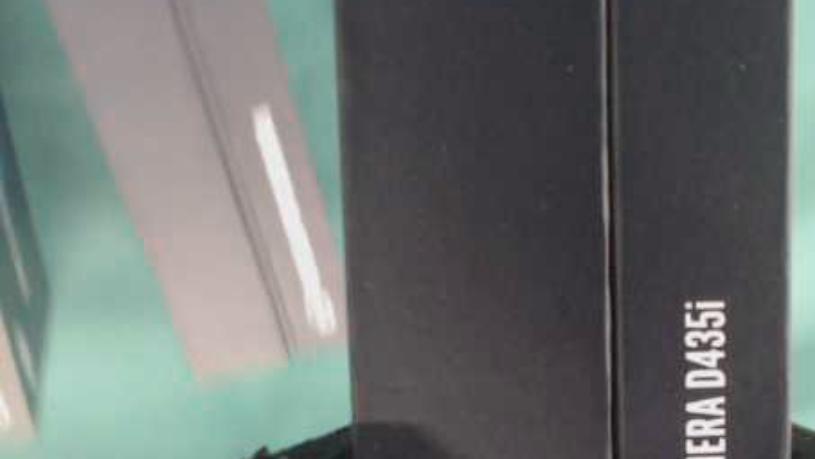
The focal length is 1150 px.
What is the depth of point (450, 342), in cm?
13.3
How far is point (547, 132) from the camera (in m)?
0.130
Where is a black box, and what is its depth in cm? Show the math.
Location: (697, 42)
Endpoints: (617, 385), (785, 385)
Size in pixels = 785 - 617 = 168 px
Physical size ≈ 2.0 cm
Distance from the camera = focal length × physical size / size in pixels = 1150 × 2.0 / 168 = 13.7 cm
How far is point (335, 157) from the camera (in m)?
0.430
